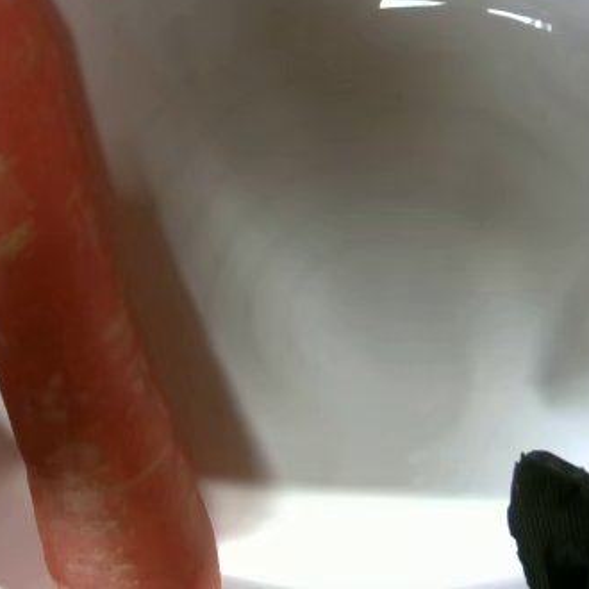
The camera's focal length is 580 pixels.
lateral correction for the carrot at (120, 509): Left.
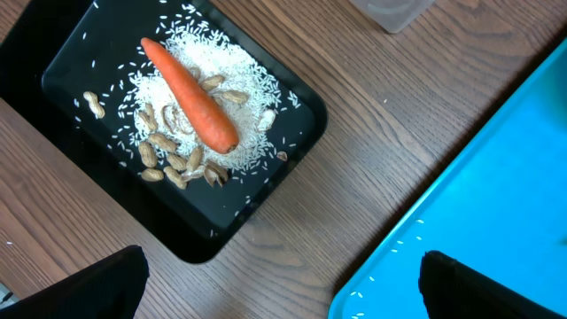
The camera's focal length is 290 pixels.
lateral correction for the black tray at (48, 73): Left.
